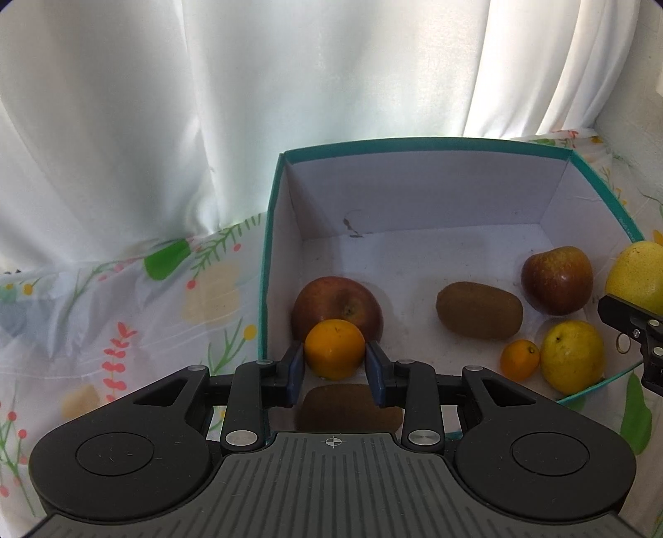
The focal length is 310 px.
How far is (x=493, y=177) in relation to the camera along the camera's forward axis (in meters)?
0.252

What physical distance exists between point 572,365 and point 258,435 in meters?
0.209

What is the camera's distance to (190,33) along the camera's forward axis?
0.496 feet

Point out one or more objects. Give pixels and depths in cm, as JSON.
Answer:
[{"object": "kiwi", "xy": [479, 310], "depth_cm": 21.6}, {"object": "small orange", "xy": [335, 349], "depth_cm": 14.4}, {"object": "red apple", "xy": [337, 308], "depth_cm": 20.6}, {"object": "box", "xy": [414, 142], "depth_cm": 22.7}, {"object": "counter", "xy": [124, 330], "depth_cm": 26.2}]

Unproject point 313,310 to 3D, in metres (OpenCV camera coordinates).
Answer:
(-0.012, 0.024, 0.206)

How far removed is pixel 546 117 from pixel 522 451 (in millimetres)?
539

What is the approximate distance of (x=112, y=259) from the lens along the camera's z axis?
278mm

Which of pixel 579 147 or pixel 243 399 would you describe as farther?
pixel 579 147

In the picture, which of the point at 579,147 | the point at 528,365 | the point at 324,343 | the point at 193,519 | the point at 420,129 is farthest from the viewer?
the point at 579,147

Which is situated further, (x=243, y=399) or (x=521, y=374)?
(x=521, y=374)

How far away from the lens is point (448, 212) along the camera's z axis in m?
0.290

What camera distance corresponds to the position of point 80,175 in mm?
193

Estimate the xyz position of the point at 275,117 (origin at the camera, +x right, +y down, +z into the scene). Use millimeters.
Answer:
(-50, -140, 248)

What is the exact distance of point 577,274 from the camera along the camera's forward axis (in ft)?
0.629

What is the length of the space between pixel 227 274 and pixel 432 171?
0.215 meters

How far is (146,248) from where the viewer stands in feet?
0.956

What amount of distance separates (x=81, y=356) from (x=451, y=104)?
502mm

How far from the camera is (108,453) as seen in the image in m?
0.043
